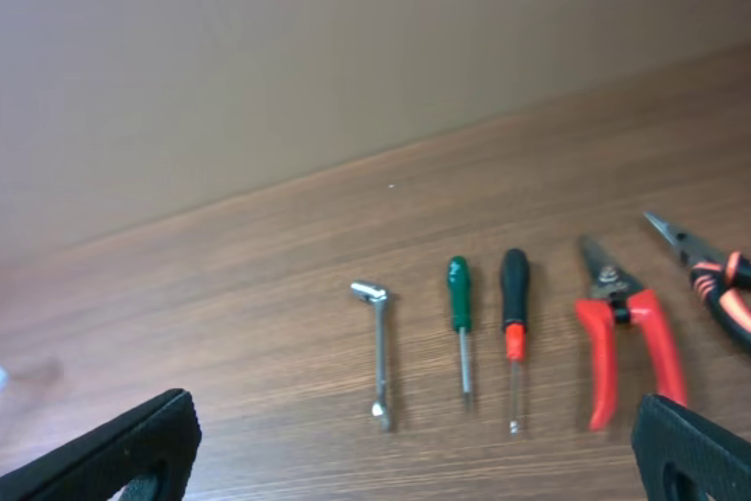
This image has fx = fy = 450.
Exchanging the green-handled screwdriver at (458, 269) with the pliers at (622, 304), does the green-handled screwdriver at (458, 269) travel toward the image's right or left side? Right.
After a 90-degree clockwise rotation of the image, is the green-handled screwdriver at (458, 269) positioned below or above the pliers at (622, 304)? Above.
